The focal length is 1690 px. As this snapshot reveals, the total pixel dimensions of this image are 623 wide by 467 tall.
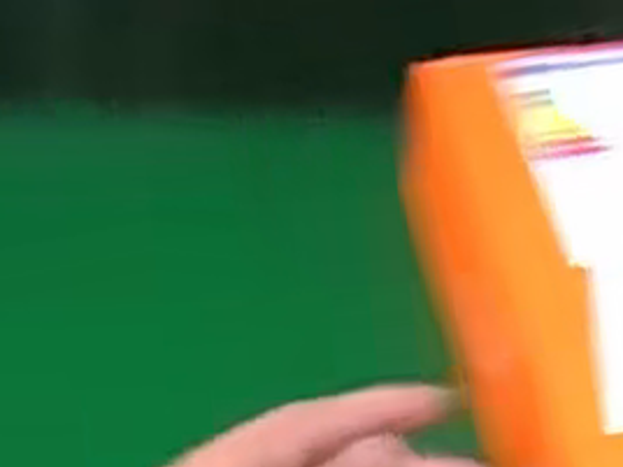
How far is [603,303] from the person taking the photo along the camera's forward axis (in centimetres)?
47.7

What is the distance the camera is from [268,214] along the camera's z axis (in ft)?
2.93

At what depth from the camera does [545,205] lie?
0.51 meters

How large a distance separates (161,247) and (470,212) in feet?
1.22

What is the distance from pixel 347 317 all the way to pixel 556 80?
0.37m

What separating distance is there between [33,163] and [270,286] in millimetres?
144

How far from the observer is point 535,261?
0.49 metres

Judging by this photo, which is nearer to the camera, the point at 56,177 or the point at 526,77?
the point at 526,77

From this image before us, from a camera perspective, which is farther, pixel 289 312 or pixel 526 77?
pixel 289 312

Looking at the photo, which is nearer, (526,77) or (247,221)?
(526,77)

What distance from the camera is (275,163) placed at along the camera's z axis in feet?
2.94

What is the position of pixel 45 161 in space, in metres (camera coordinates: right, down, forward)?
(-0.130, -0.035, 0.838)

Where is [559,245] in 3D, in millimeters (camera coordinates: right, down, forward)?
(73, 3, 494)

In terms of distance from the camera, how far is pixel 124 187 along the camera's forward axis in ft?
2.83

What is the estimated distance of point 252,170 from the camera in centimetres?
89.2

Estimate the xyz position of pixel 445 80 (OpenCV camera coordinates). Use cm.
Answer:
(4.4, -5.0, 55.1)

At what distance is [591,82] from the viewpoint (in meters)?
0.55

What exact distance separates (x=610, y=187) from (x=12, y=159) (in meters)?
0.39

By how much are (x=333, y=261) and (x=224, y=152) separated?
0.08 m

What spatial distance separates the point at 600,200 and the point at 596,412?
8.7cm

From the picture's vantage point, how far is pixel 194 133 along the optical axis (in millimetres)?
885
